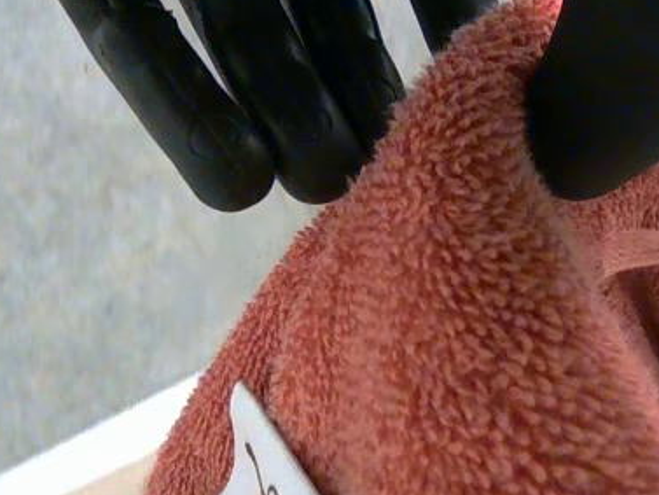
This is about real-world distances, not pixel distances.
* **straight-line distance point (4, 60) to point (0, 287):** 20.5 cm
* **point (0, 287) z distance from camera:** 65.9 cm
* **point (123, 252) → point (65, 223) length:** 5.9 cm
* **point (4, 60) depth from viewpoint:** 62.4 cm
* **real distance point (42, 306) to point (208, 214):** 17.5 cm
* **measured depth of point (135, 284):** 70.0 cm
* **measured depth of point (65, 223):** 66.8 cm
